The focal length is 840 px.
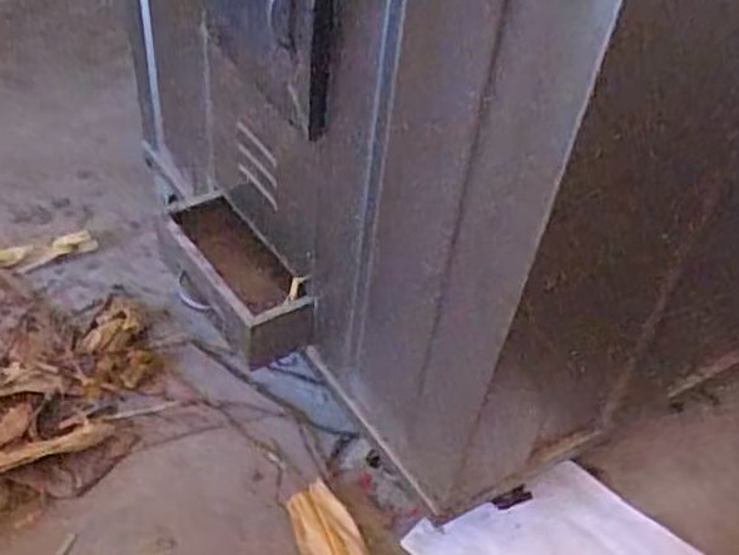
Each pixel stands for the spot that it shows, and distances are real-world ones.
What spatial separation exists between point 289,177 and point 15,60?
0.671 meters

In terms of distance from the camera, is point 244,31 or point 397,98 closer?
point 397,98

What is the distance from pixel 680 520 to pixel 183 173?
653mm

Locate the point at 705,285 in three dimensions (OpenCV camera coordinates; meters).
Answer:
(0.268, 0.008, 0.728)

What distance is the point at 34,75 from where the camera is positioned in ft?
3.939

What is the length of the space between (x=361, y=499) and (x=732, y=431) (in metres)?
0.390

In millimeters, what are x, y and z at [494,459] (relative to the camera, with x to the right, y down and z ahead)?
(103, 154, 720)

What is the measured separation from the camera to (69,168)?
110.1 cm

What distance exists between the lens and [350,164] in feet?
2.251

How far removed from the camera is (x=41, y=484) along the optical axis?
0.818 metres

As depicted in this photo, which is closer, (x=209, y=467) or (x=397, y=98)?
(x=397, y=98)

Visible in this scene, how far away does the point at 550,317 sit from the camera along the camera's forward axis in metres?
0.655

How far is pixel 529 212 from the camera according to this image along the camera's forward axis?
54.9 cm

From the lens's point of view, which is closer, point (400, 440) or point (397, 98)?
point (397, 98)

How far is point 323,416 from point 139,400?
20.5 centimetres

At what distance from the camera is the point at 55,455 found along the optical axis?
829 mm

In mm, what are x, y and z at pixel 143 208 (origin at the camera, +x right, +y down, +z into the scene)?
(-293, -90, 1071)

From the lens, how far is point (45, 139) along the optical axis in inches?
44.61

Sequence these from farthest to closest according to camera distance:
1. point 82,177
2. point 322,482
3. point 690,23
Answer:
point 82,177 > point 322,482 > point 690,23

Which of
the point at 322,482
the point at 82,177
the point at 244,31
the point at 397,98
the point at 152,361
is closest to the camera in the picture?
the point at 397,98

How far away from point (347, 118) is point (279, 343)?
255 millimetres

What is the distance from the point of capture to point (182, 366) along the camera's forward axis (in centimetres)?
93.9

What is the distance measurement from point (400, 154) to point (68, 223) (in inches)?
22.50
